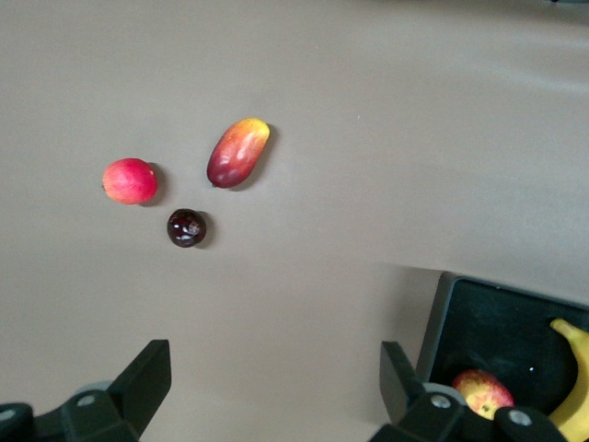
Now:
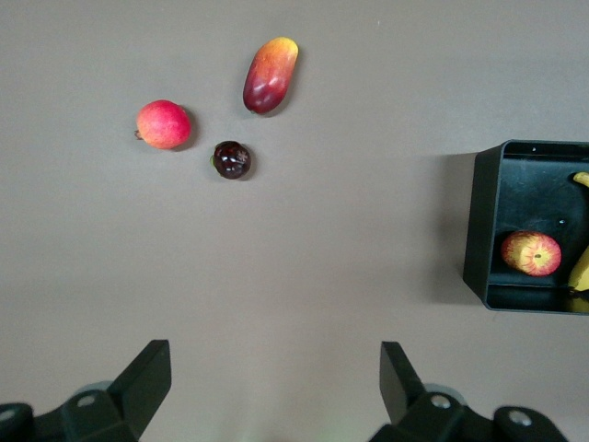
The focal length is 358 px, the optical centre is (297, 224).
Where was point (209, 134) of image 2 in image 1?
[175, 196]
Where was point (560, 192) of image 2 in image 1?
[532, 336]
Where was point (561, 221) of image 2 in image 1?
[531, 368]
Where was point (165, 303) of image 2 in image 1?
[103, 350]
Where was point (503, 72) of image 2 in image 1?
[485, 190]
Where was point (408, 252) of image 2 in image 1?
[350, 361]
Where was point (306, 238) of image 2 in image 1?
[248, 319]
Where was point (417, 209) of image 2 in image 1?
[367, 317]
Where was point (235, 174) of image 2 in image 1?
[185, 244]
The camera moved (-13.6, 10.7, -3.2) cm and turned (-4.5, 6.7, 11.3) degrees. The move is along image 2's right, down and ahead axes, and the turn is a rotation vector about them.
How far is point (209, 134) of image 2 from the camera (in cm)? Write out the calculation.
In image 1: (175, 196)
Lens distortion: small
Corrected for the turn = (175, 196) rotated by (4.5, -6.7, -11.3) degrees = (119, 196)
Disparity in x = 119 − 209 = -90 px
Pixels from centre = 119 − 297 = -178 px
Depth = (focal length × move right − pixels from centre × move ahead) / disparity = (358 × (-13.6) − (-178) × (-3.2)) / (-90) = (-4868.8 − 569.6) / (-90) = -5438.4 / (-90) = 60.4 cm
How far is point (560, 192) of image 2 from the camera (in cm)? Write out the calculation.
In image 1: (532, 336)
Lens distortion: small
Corrected for the turn = (532, 336) rotated by (4.5, -6.7, -11.3) degrees = (486, 260)
Disparity in x = 486 − 560 = -74 px
Pixels from centre = 486 − 297 = 189 px
Depth = (focal length × move right − pixels from centre × move ahead) / disparity = (358 × (-13.6) − 189 × (-3.2)) / (-74) = (-4868.8 − (-604.8)) / (-74) = -4264 / (-74) = 57.6 cm
